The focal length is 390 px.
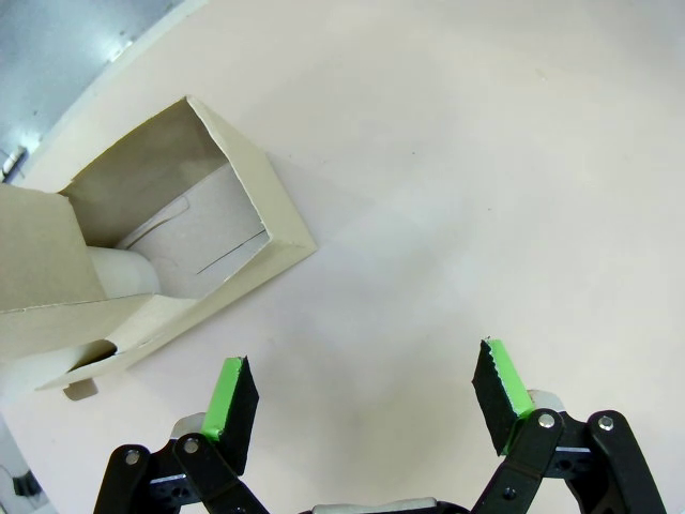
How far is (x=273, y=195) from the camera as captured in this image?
0.20m

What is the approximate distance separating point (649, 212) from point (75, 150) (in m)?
0.47

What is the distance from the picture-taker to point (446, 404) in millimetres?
229

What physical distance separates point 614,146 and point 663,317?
128 millimetres

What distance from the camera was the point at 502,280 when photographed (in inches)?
9.00

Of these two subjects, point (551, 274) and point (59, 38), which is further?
point (59, 38)

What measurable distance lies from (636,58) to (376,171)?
0.24 meters

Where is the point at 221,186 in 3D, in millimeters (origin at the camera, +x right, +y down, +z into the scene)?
(-84, -53, 257)

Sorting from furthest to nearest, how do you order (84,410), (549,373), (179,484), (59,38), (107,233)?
(59,38) > (84,410) > (107,233) > (549,373) > (179,484)

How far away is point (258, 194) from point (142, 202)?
0.12 meters

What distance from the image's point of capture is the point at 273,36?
259mm

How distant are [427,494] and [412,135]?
0.789ft

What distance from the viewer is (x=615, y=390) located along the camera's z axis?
0.21 m

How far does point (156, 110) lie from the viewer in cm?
27.0

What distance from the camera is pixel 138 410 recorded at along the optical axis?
26.0cm

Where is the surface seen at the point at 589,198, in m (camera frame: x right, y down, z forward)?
(0.166, -0.043, 0.222)

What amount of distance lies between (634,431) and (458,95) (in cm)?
27.4

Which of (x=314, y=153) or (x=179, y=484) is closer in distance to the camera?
(x=179, y=484)

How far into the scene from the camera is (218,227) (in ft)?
0.84

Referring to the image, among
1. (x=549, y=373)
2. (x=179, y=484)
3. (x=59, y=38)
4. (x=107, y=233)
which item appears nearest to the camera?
(x=179, y=484)

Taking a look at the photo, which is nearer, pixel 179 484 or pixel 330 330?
pixel 179 484

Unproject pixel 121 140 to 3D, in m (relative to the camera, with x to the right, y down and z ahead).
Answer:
(-0.113, -0.062, 0.170)

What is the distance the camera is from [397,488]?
0.754ft
